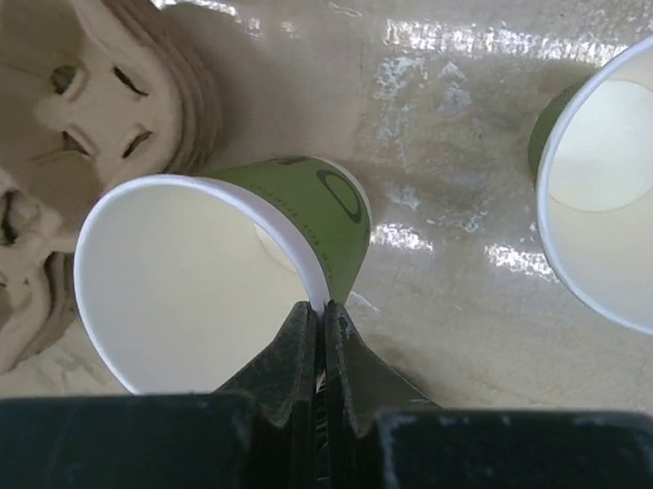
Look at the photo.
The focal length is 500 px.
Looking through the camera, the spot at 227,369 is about 0.190 m away.
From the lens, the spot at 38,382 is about 0.363 m away.
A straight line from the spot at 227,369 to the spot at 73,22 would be 0.161 m long.
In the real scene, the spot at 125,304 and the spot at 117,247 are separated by 0.023 m, point to point.
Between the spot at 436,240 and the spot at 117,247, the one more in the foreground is the spot at 117,247.
